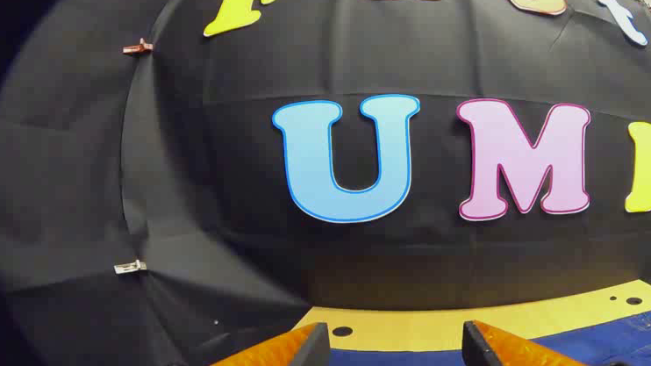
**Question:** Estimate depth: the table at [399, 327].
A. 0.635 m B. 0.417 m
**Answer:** A.

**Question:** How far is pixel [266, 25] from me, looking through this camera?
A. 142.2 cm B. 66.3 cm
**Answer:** B.

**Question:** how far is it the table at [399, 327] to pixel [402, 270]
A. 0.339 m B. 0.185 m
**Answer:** B.

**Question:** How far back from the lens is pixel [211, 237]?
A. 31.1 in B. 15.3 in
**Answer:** A.

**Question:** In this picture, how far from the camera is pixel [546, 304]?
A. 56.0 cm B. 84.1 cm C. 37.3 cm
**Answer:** A.

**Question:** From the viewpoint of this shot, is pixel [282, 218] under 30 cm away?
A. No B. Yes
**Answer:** A.

